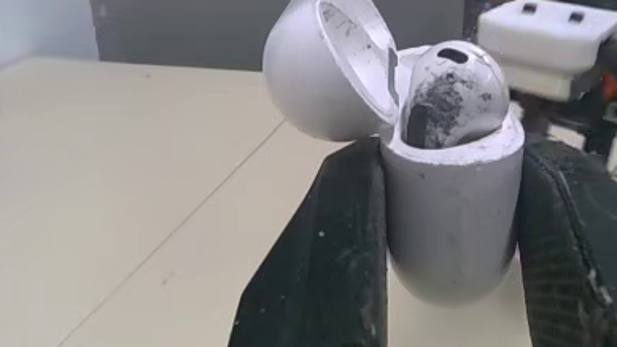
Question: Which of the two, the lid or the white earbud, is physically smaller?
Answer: the white earbud

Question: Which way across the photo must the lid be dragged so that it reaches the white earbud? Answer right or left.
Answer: right

